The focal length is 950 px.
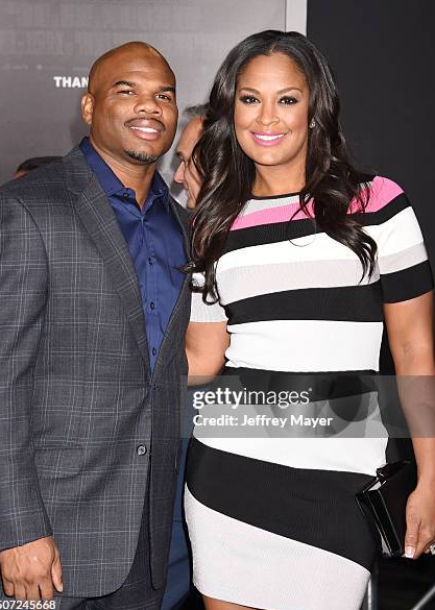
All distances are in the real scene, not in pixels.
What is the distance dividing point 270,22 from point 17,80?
113 cm

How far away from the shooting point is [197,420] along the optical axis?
2.38 meters

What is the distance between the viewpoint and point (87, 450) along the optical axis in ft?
7.06

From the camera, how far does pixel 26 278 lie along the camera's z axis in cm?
205

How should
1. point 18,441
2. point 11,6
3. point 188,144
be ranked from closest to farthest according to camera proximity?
point 18,441 < point 188,144 < point 11,6

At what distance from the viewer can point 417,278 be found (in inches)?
87.5

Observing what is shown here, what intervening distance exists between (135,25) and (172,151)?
57cm

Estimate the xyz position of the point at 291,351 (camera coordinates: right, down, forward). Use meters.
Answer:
(0.17, 0.11, 2.18)

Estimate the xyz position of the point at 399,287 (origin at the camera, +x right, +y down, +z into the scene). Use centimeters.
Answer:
(42, -4, 222)

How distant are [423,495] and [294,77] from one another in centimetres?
103

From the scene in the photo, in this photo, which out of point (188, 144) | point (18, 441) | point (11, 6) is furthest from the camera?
point (11, 6)

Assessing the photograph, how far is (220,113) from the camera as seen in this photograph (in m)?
2.45

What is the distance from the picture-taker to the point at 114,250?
2.18 meters

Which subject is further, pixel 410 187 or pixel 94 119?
pixel 410 187

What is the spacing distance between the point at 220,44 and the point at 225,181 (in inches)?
72.8

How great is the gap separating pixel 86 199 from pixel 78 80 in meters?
2.07

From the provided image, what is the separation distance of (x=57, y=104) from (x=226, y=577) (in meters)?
2.54

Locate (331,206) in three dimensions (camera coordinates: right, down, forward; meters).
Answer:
(0.27, -0.23, 2.23)

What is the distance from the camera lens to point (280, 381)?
2204mm

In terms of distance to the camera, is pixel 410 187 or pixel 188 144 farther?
pixel 410 187

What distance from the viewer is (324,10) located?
4171mm

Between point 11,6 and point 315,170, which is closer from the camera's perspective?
point 315,170

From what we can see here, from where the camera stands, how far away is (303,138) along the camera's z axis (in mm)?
2323
